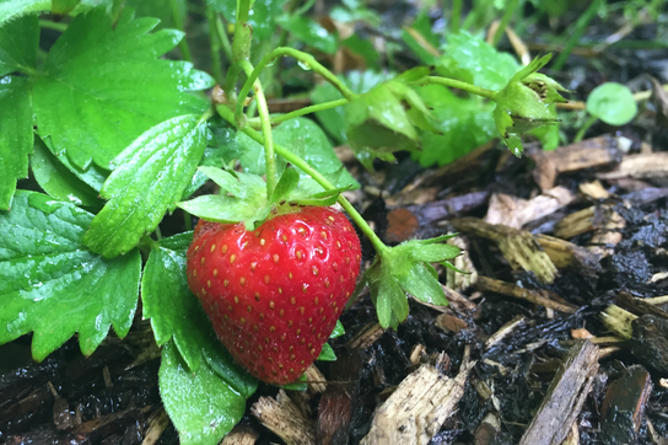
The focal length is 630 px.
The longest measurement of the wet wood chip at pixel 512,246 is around 28 millimetres.
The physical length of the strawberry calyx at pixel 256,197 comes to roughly 32 millimetres.
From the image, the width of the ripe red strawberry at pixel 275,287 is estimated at 32 millimetres.
